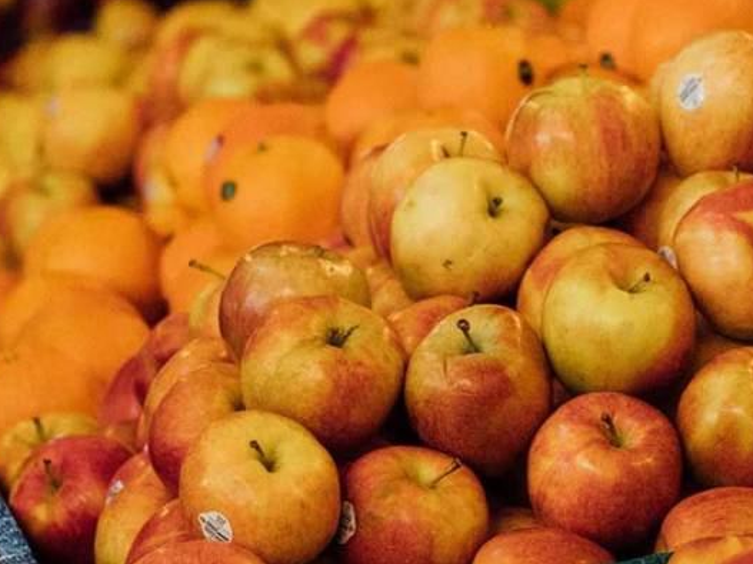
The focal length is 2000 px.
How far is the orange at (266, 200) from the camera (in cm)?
272.7
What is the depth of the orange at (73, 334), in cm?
273.2
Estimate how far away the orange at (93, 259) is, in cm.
300.8
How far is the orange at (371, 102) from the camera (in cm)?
291.6
